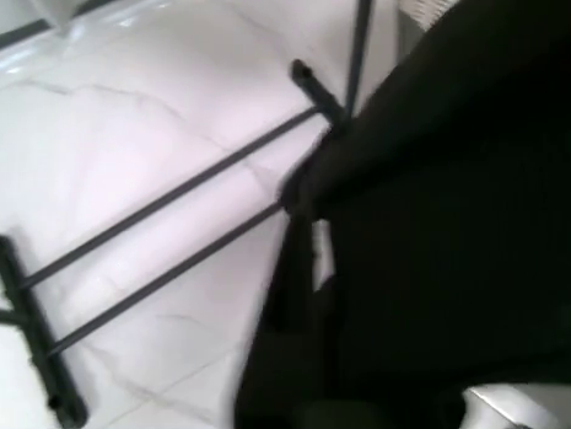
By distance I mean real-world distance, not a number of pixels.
The spot at (69, 122) to the spot at (413, 33), how far?
Answer:
About 29.3 in.
What distance separates the spot at (31, 370) from the camera?
Answer:
About 27.5 in.
Let me know the depth of the spot at (413, 33).
Answer:
About 23.0 in.
Work out how far the spot at (69, 122) is from the camera's viewpoint.
Answer:
About 35.2 in.
How far from the camera would you say the spot at (161, 377) is?
Answer:
About 26.9 in.
i need the depth for the spot at (264, 157)
Answer:
About 32.9 in.
Depth reading at the spot at (32, 189)?
Answer:
About 32.8 in.
Let me know the depth of the spot at (159, 162).
Answer:
About 33.2 in.
